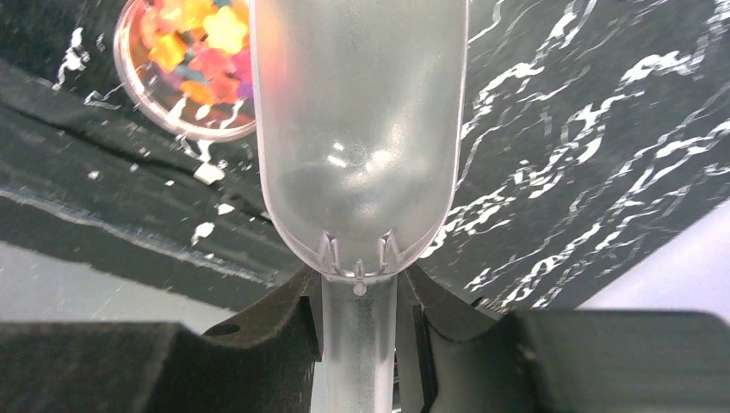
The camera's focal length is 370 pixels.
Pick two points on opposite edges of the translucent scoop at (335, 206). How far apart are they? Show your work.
Physical span ~ 5.6 cm
Opposite edges: (267, 206), (449, 206)
Span in the image = 449 - 267 = 182 px
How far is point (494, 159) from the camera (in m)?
0.33
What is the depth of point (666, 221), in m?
0.43
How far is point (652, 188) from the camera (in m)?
0.39
